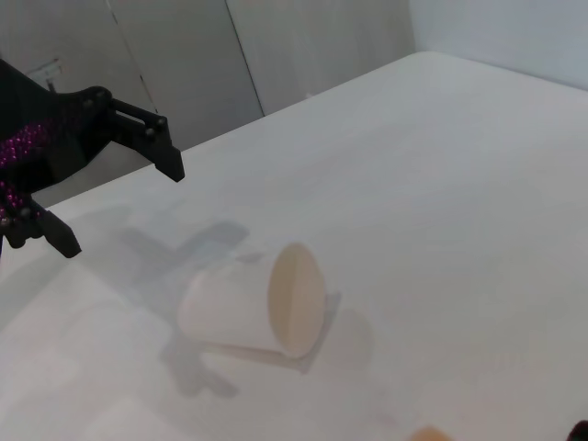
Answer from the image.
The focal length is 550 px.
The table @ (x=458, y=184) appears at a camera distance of 48.7 cm.
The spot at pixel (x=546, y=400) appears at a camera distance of 29.8 cm.
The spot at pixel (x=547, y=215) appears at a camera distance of 42.4 cm.
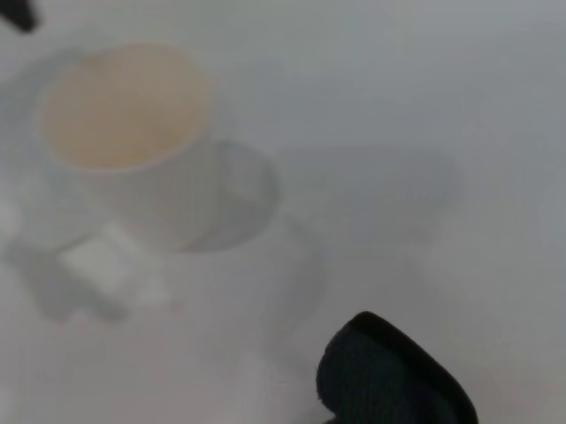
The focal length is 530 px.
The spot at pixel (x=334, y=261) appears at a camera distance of 27.6 cm.
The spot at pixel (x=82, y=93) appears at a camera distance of 24.1 cm.
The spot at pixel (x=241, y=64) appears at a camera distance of 35.8 cm.
